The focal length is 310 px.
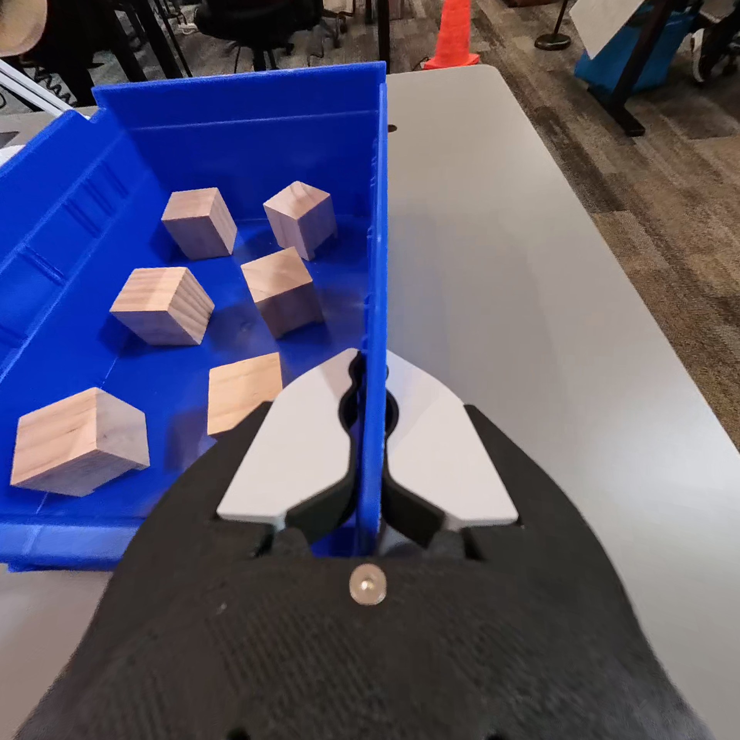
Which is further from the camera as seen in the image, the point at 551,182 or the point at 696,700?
the point at 551,182

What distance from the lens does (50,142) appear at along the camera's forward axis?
7.44 inches

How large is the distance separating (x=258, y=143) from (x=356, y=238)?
0.335 feet

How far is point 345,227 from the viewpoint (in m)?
0.279

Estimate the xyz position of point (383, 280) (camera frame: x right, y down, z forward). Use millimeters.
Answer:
(5, -33, 113)

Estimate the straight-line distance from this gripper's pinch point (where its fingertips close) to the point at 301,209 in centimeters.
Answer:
15.0

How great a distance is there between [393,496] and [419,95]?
528 millimetres

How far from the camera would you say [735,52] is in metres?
1.740

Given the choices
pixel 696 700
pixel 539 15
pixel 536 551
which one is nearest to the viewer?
pixel 536 551

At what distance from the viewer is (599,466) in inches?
6.58

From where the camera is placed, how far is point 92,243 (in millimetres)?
213

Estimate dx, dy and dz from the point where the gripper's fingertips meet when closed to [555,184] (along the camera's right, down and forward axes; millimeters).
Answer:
(176, -170, 149)

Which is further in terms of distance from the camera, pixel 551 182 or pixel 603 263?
pixel 551 182

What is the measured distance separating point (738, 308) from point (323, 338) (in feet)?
4.904

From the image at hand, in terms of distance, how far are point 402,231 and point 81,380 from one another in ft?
0.869

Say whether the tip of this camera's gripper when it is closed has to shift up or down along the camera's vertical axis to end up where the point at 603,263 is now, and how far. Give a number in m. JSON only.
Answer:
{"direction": "up", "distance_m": 0.075}

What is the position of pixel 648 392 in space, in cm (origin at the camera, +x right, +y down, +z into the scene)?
(16.7, 1.3, 18.6)

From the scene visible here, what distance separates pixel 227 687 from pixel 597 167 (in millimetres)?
2062

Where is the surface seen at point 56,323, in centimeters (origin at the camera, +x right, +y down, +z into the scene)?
(-19.2, -2.9, 19.1)

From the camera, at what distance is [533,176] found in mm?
304

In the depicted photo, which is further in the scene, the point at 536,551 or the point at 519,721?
the point at 536,551

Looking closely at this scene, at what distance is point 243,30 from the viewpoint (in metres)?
1.511

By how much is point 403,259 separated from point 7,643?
1.049 feet

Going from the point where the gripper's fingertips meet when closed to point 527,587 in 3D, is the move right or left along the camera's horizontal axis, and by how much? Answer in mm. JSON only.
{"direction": "right", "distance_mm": 26}

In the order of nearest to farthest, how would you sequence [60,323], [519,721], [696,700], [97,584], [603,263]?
[519,721]
[696,700]
[97,584]
[60,323]
[603,263]

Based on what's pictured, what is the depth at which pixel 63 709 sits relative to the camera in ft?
0.134

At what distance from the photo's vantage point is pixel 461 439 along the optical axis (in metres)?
0.084
